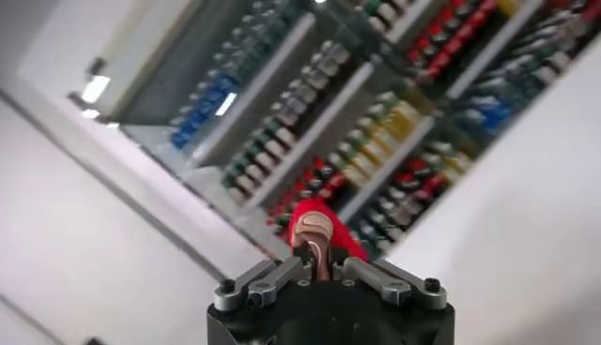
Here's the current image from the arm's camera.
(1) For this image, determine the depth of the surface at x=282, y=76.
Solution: about 1.54 m
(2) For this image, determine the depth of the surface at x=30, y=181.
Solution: about 2.10 m
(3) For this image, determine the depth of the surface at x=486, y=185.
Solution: about 0.53 m
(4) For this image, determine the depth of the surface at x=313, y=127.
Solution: about 1.38 m
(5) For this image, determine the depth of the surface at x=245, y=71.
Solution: about 1.37 m
